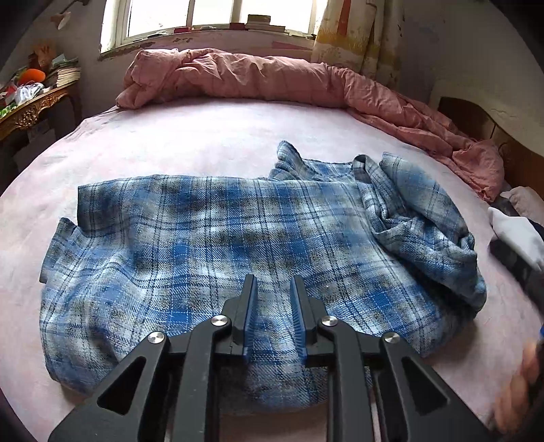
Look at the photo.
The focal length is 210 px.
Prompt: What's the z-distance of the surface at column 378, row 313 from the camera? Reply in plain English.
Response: Depth: 4.3in.

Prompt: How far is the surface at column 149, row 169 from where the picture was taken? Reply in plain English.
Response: Approximately 9.8in.

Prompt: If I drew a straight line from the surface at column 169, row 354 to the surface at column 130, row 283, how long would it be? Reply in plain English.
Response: Close to 2.7in.

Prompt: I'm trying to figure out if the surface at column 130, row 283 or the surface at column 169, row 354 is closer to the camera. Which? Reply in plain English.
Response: That would be the surface at column 169, row 354.

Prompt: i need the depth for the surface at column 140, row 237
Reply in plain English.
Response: Maybe 5.2in.

